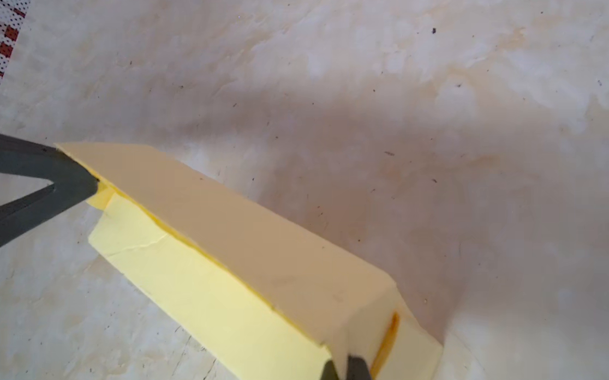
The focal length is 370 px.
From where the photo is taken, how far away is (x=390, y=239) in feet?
0.711

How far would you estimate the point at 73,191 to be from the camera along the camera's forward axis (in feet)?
0.569

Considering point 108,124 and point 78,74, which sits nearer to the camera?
point 108,124

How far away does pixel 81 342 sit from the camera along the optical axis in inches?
13.31

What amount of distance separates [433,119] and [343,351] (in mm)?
167

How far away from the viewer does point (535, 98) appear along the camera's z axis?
0.193 meters

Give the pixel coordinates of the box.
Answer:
(250, 252)

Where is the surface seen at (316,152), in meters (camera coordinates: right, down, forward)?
(0.010, -0.025, 0.260)

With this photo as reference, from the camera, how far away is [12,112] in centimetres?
54.0

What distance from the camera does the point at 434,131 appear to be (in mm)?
219

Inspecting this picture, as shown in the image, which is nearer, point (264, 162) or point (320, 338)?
point (320, 338)

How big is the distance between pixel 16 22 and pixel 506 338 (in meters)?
0.838

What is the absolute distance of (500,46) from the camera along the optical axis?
21.0 cm

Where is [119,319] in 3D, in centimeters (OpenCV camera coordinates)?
(-14.9, 9.9, 32.1)

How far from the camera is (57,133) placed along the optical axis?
1.513 ft

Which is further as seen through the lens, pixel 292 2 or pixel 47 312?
pixel 47 312

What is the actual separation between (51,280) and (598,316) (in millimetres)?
442

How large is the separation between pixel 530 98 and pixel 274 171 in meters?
0.172
